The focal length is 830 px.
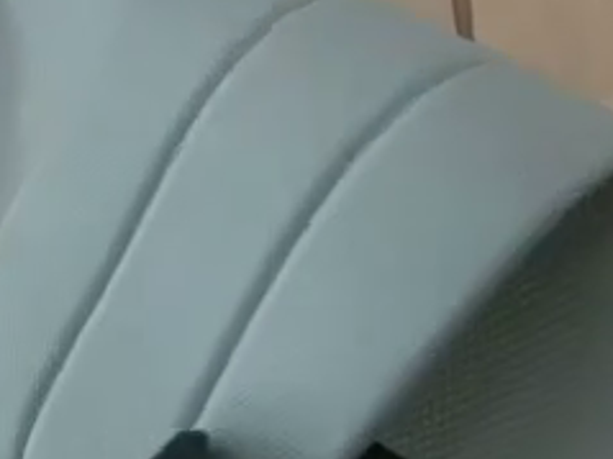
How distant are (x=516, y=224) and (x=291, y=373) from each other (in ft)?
0.098

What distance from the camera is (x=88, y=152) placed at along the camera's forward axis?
122 millimetres

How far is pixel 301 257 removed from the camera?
0.101m

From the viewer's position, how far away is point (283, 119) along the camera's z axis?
10.9 centimetres

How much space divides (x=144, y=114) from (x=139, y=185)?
0.011m

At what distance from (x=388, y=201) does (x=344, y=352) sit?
0.018 m

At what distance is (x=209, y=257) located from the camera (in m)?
0.108

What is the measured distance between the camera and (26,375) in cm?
11.7

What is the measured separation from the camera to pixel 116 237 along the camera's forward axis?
116 mm

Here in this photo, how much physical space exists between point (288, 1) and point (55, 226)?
0.152 feet

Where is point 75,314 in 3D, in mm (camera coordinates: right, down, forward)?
(-33, 12, 116)

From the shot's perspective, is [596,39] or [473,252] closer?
[473,252]

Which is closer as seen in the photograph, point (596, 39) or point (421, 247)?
point (421, 247)

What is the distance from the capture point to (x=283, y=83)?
4.38 inches

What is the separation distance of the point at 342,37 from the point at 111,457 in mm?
64

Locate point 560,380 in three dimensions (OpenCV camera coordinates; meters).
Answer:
(0.034, 0.021, 0.117)

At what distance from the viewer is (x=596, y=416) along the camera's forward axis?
11.8 cm

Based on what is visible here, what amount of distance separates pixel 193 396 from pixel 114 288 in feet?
0.069

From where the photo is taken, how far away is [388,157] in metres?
0.101

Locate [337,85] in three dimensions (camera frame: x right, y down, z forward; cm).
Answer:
(0.3, -1.8, 10.8)
